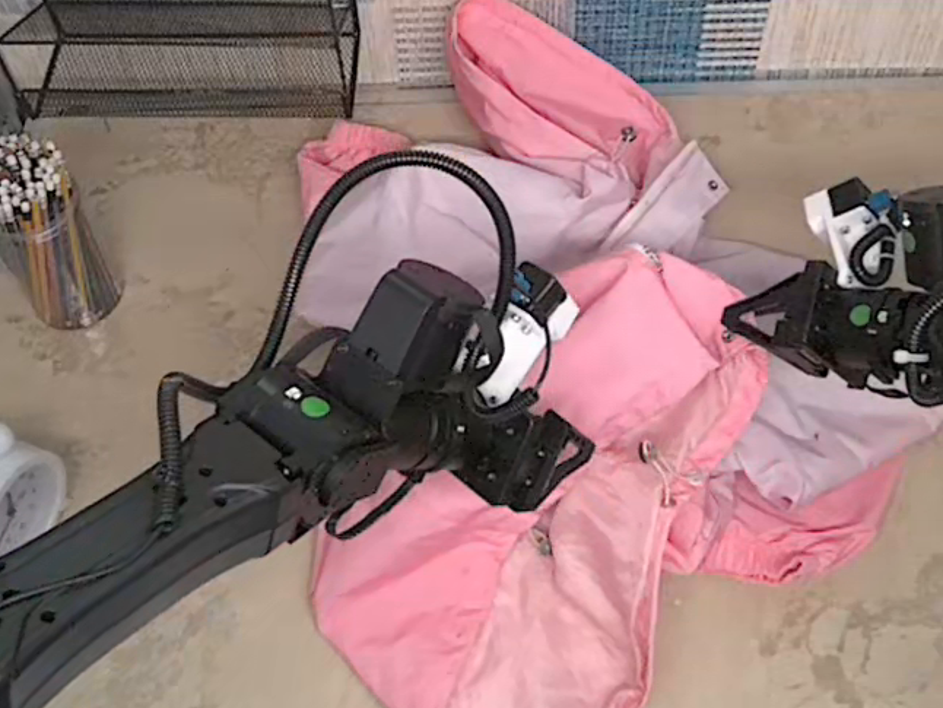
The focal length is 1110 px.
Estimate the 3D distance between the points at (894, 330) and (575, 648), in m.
0.345
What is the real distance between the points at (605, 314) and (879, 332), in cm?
19.8
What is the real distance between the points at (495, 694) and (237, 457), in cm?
38.8
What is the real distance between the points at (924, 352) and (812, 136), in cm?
52.7
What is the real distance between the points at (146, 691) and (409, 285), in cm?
44.5
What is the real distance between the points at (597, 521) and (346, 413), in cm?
31.3
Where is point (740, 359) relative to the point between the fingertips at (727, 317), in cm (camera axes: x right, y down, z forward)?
0.9, 3.2, -0.7
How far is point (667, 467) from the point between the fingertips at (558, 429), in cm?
8.6
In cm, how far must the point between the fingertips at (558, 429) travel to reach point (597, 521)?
8.9
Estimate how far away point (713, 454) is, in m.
0.847
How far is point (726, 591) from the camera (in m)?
0.874
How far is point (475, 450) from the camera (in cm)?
70.2
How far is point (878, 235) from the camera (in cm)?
80.7
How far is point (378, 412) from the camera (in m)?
0.623
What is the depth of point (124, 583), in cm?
48.7
